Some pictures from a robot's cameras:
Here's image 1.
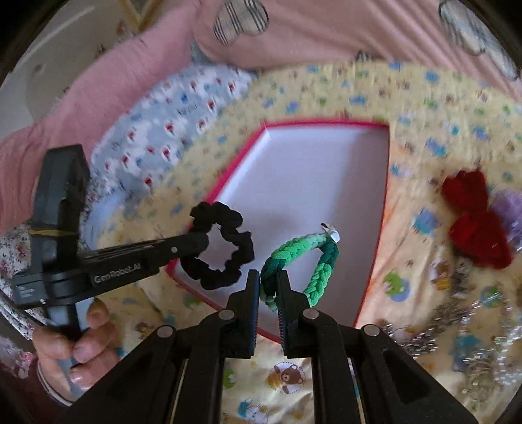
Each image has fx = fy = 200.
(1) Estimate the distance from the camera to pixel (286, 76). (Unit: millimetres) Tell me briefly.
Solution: Around 395 mm.
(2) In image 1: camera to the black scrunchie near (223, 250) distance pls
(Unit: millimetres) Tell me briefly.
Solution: Somewhere near 233 mm.
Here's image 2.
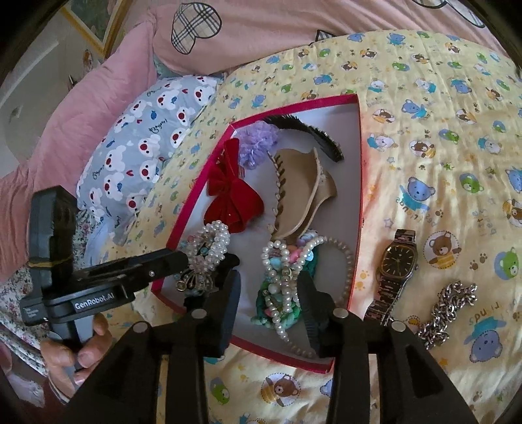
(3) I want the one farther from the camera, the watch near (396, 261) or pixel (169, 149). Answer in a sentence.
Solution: Pixel (169, 149) is further away.
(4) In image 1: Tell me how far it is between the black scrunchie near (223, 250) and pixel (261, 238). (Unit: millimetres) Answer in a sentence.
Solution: That's roughly 49 mm.
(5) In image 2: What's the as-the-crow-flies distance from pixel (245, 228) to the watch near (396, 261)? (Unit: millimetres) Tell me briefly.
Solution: Approximately 148 mm.
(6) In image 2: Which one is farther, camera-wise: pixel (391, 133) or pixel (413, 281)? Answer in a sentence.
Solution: It would be pixel (391, 133).
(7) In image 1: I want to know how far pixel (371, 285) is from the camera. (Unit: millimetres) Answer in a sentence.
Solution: That's 152 mm.
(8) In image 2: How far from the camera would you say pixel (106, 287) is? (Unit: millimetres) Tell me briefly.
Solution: About 96 mm from the camera.
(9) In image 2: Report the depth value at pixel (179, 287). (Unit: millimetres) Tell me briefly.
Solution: Maybe 186 mm.
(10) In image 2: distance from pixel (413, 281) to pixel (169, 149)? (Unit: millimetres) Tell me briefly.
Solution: Roughly 569 mm in a straight line.
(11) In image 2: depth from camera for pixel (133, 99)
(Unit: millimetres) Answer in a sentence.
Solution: The depth is 475 mm.
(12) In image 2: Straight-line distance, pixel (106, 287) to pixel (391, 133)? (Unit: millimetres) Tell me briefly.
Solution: Around 297 mm.
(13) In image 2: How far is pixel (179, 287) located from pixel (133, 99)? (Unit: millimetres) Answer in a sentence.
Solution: The distance is about 669 mm.
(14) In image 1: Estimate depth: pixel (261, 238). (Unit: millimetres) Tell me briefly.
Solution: 223 mm.
